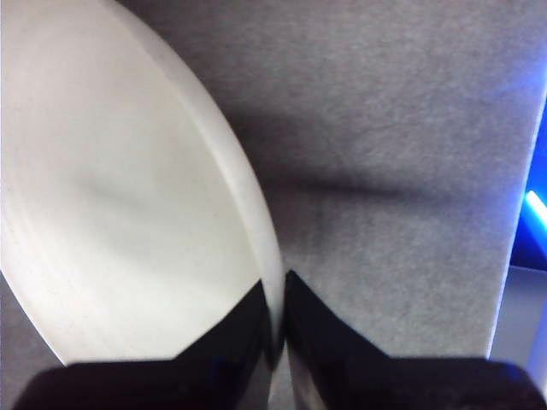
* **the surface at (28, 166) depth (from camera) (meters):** 0.19
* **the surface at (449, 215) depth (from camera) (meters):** 0.17
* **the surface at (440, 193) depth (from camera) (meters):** 0.17
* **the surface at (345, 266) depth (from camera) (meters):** 0.19
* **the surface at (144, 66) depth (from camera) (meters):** 0.13
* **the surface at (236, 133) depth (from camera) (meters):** 0.19
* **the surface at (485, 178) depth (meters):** 0.16
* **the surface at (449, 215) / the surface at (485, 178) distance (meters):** 0.02
